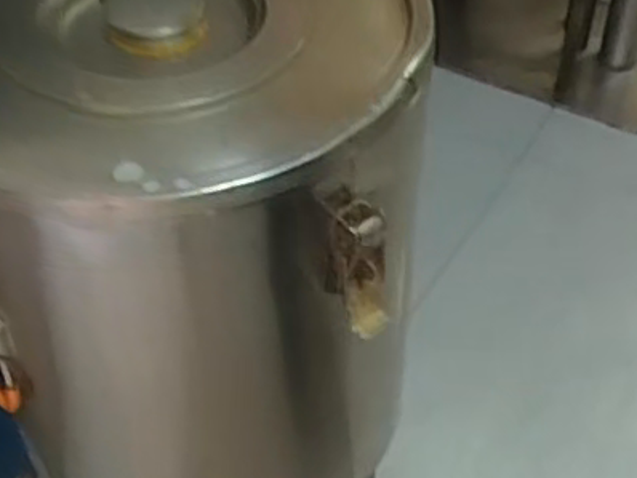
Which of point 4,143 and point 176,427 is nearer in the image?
point 4,143

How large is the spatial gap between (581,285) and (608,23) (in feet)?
2.718

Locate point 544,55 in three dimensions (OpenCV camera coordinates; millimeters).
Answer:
(534, -434, 2231)

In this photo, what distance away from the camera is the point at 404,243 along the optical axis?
1.683 m

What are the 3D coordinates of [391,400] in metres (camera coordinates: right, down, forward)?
(0.065, 0.144, 0.852)

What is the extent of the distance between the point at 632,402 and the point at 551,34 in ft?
3.573

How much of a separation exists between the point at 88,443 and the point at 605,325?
3.122 feet

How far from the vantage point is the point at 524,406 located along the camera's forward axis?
134.1 centimetres

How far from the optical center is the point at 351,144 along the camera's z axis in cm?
55.9

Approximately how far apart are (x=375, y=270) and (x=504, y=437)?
775 mm

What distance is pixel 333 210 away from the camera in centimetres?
59.2

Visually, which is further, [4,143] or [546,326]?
[546,326]

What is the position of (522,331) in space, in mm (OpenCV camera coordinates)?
(305, 139, 1414)

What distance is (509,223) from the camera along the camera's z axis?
5.129 feet

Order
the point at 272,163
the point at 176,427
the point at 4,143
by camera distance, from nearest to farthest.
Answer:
the point at 272,163 → the point at 4,143 → the point at 176,427

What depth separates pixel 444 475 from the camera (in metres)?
1.269

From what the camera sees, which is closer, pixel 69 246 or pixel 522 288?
pixel 69 246

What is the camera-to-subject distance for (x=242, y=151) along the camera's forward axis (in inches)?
22.48

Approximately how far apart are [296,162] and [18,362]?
0.260 metres

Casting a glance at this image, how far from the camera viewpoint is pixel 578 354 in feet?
4.612

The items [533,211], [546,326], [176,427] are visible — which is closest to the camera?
[176,427]

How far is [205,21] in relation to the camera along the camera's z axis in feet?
2.180

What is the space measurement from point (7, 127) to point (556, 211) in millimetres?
1175
